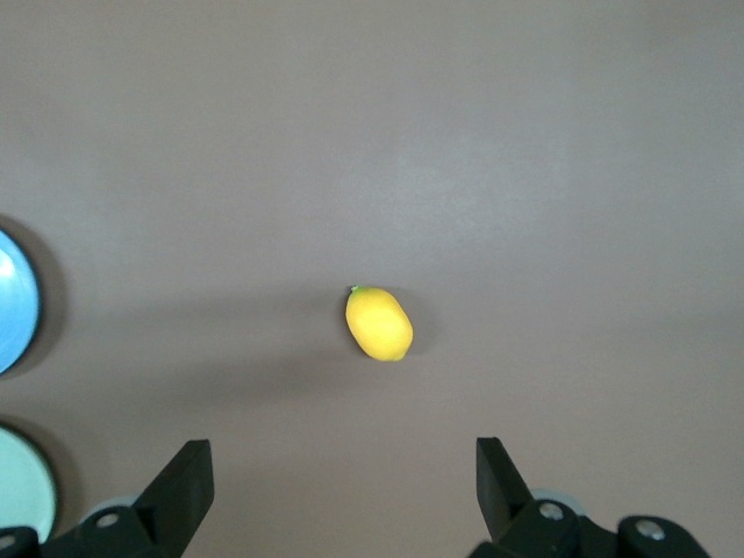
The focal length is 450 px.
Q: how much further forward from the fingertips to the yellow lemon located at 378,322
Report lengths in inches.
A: approximately 12.4 inches
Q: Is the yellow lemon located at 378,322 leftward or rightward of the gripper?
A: right
